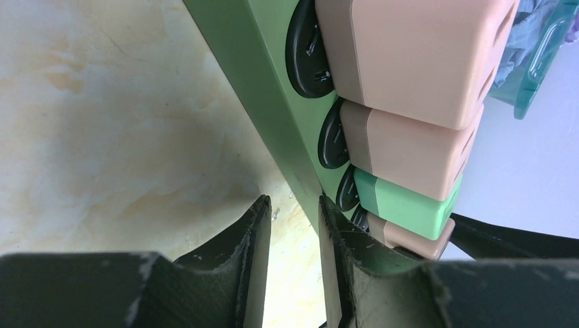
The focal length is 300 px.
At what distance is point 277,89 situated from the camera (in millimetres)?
95

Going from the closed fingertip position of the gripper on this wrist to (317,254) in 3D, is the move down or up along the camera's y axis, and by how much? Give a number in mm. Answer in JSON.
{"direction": "down", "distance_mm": 57}

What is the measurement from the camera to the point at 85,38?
73 millimetres

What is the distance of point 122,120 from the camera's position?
0.288ft

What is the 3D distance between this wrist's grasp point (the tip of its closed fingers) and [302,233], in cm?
6.8

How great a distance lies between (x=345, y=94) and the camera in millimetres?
103

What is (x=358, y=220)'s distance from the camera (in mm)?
186

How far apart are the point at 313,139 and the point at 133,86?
65mm

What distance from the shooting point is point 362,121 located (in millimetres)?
111

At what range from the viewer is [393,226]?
0.581 feet

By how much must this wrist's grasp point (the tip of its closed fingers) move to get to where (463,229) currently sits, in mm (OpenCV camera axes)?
(100, 19, 23)

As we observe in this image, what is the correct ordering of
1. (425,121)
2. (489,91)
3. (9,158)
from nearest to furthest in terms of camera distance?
1. (9,158)
2. (425,121)
3. (489,91)

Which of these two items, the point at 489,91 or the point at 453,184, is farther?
the point at 489,91

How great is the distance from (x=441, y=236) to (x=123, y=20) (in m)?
0.175

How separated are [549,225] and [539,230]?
0.021 m

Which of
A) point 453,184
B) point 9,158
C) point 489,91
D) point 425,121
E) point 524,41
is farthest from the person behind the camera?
point 489,91

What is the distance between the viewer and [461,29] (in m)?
0.063

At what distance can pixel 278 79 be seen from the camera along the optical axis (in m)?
0.090

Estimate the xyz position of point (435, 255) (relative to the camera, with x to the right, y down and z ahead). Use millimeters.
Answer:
(81, 52, 167)

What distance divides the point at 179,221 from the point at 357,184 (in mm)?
88

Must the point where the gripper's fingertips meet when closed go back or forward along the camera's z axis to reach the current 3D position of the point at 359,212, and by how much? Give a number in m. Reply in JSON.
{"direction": "forward", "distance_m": 0.034}

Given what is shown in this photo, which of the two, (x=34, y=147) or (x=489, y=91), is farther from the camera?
(x=489, y=91)

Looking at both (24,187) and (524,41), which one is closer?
(24,187)

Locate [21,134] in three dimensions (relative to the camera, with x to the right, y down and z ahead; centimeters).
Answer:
(-6.6, -0.7, 7.1)

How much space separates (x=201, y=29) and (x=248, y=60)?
19 mm

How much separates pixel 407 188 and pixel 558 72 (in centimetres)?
72.5

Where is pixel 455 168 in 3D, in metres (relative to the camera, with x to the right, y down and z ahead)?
(0.057, 0.002, 0.104)
